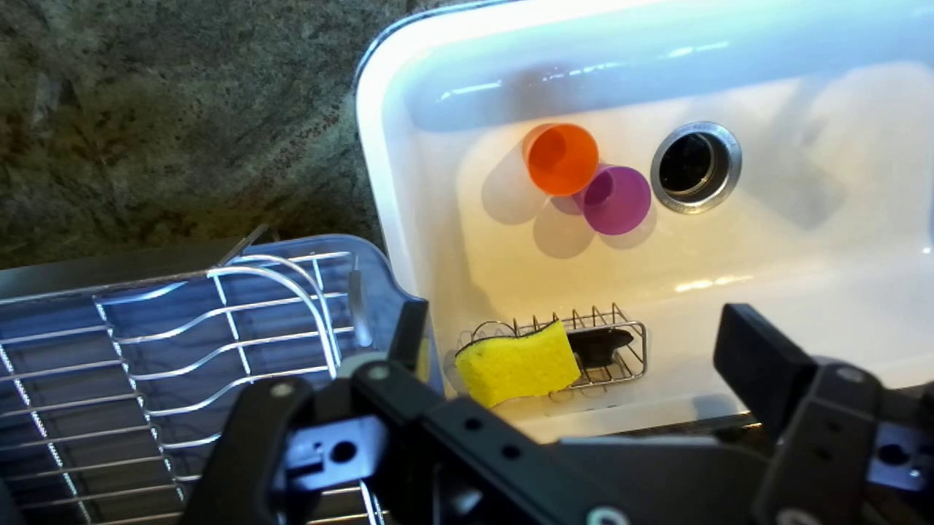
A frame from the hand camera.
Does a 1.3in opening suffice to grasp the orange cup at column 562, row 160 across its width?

No.

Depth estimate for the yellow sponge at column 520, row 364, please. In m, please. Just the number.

0.547

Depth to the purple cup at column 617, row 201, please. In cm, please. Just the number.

61.2

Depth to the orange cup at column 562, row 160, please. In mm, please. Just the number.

589

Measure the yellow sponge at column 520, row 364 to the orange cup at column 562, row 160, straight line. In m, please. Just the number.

0.227

